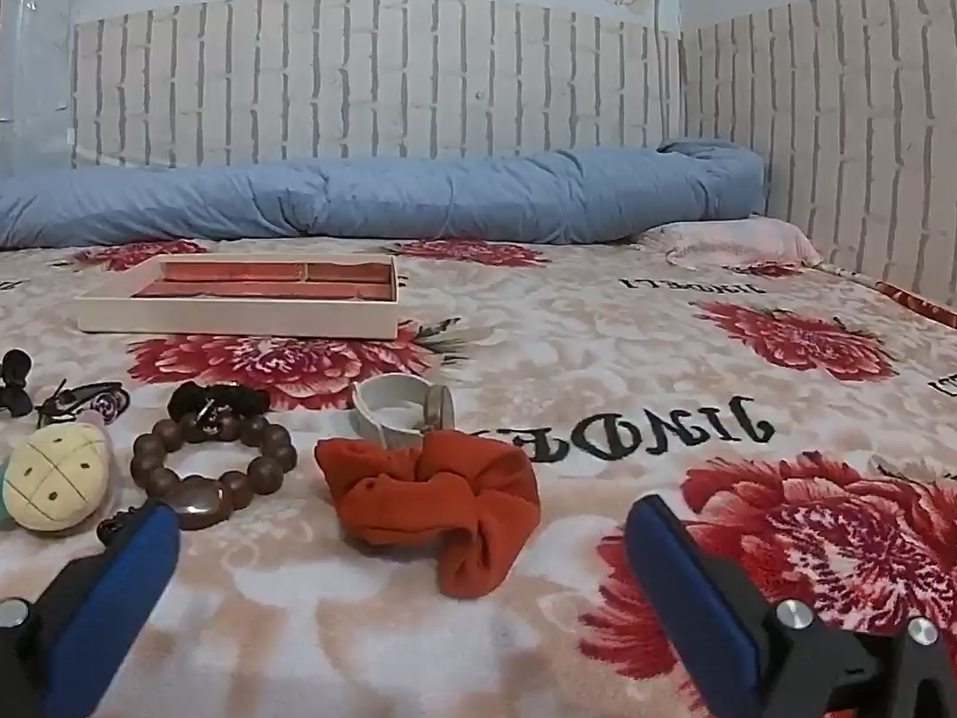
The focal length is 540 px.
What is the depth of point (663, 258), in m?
0.962
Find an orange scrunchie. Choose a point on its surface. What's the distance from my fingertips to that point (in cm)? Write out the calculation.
Where the fingertips would meet: at (404, 490), depth ≈ 12.9 cm
Orange scrunchie: at (468, 491), depth ≈ 20.2 cm
Ahead = object depth − fingertip depth = 20.2 − 12.9 = 7.3 cm
Right of the fingertips ≈ 2.5 cm
Down from the fingertips ≈ 2.2 cm
Total distance = √(ahead² + right² + down²) = √(7.3² + 2.5² + 2.2²) = 8.0 cm
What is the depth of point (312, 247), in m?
0.946
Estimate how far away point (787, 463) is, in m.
0.269
